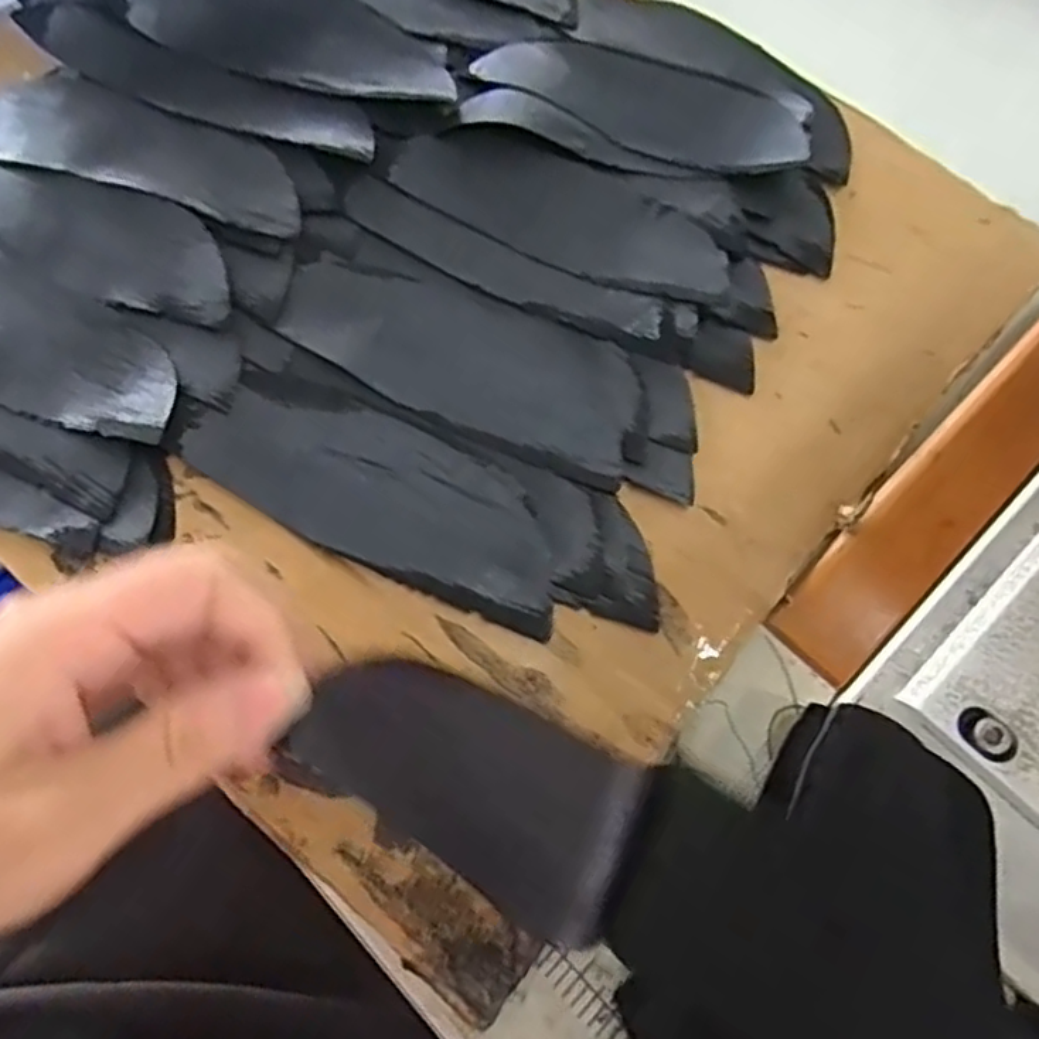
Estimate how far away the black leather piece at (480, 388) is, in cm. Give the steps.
Edges: (289, 289), (636, 427)
True size ≈ 12.9 cm
Size in the image = √((636 − 289)² + (427 − 289)²) = 373 px
Focal length ≈ 840 px
Depth = focal length × true size ÷ size in the image = 840 × 12.9 ÷ 373 = 29.1 cm
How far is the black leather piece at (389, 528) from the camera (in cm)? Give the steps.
Edges: (180, 440), (554, 606)
True size ≈ 13.1 cm
Size in the image = √((554 − 180)² + (606 − 440)²) = 409 px
Depth = focal length × true size ÷ size in the image = 840 × 13.1 ÷ 409 = 26.9 cm
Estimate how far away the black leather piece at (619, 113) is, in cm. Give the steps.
Edges: (468, 67), (810, 146)
True size ≈ 14.1 cm
Size in the image = √((810 − 468)² + (146 − 67)²) = 351 px
Depth = focal length × true size ÷ size in the image = 840 × 14.1 ÷ 351 = 33.7 cm
